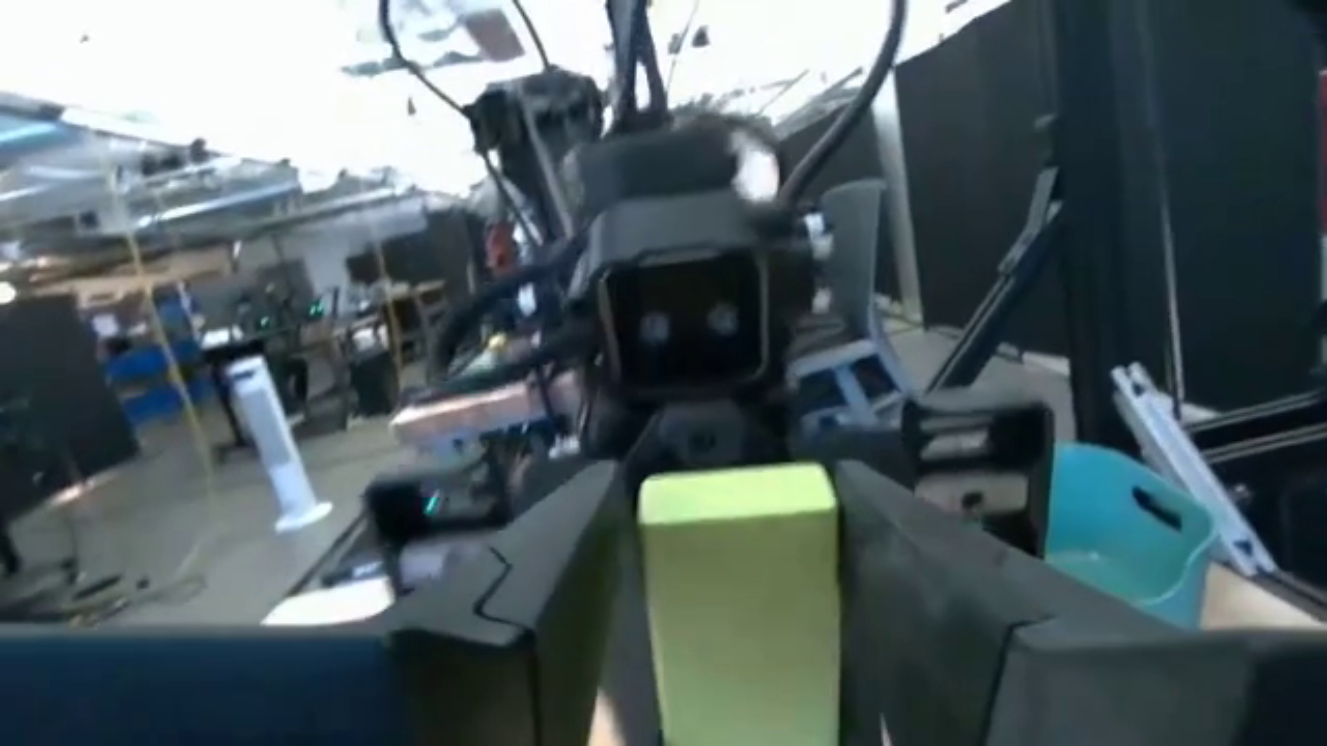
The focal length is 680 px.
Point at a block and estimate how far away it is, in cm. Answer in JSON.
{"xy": [737, 560], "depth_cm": 9.5}
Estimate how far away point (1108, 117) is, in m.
0.453
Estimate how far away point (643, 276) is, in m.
0.163
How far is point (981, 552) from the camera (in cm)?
7.4
